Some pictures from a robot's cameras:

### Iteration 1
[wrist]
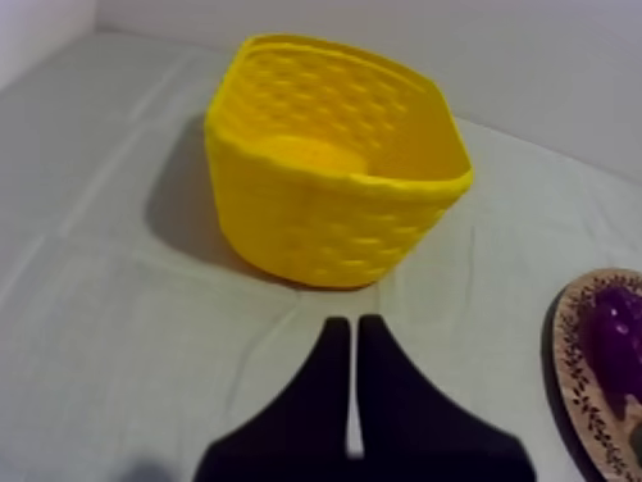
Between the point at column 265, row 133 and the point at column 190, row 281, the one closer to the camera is the point at column 190, row 281.
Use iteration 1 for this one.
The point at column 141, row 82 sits 60.7 cm from the camera.

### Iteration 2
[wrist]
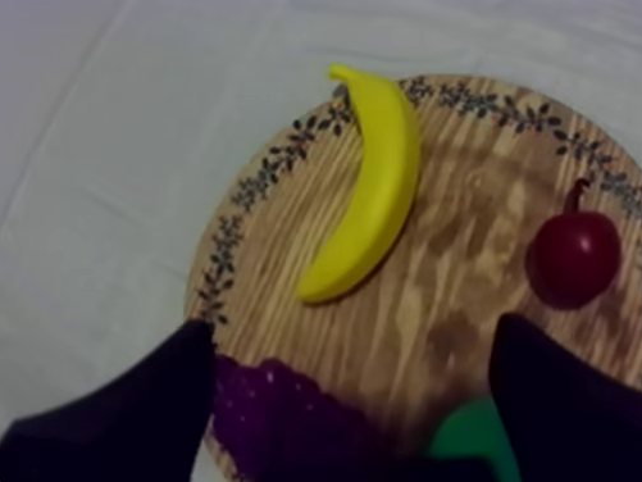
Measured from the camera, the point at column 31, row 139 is 48.2 cm away.
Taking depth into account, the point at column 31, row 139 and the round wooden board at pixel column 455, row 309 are 47.8 cm apart.
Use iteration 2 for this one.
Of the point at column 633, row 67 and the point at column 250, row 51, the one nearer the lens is the point at column 633, row 67.

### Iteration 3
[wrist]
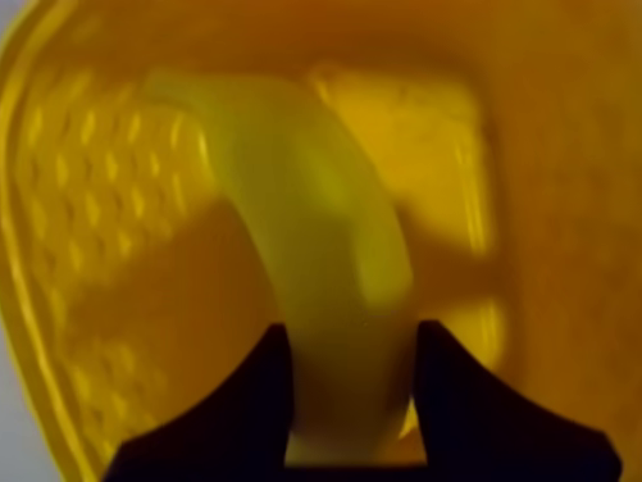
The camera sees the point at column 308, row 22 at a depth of 18.5 cm.
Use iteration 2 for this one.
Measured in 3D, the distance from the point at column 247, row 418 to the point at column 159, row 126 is 28.0 cm.
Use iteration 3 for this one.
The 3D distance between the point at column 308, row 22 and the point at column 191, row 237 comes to 10.0 cm.
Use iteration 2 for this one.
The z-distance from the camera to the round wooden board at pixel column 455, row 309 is 28.9 cm.
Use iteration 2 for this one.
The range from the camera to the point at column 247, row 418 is 26.7 cm.
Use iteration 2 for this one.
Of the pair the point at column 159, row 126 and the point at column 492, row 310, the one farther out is the point at column 159, row 126.
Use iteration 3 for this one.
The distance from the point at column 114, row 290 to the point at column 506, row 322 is 16.3 cm.
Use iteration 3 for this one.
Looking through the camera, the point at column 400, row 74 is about 19.2 cm away.
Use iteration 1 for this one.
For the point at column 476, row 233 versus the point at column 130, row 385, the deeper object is the point at column 476, row 233.
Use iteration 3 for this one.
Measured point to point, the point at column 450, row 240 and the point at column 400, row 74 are 7.0 cm apart.
